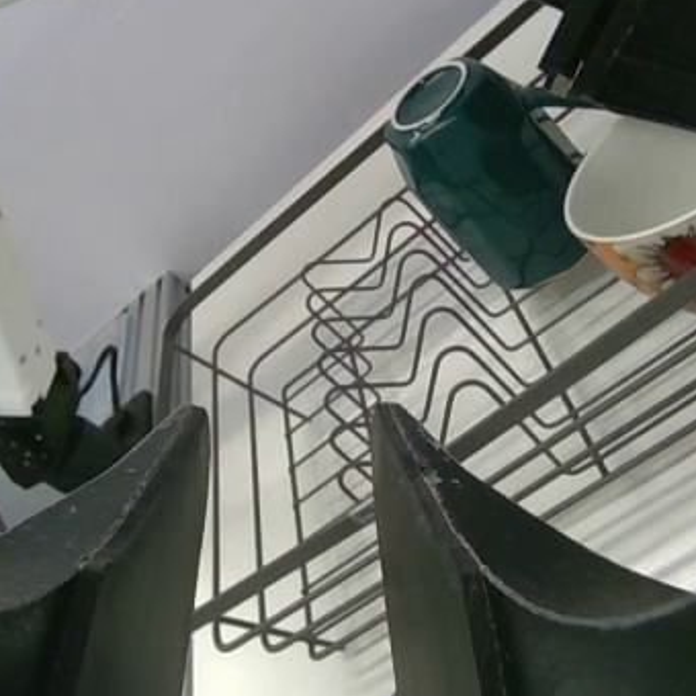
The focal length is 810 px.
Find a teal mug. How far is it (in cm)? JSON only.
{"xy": [484, 158], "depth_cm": 39.2}
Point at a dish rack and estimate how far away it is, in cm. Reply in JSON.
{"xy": [557, 385], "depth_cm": 27.0}
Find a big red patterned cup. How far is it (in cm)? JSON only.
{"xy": [662, 195], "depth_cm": 33.6}
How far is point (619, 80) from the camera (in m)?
0.323
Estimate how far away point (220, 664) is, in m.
0.472
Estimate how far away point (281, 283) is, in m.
0.707
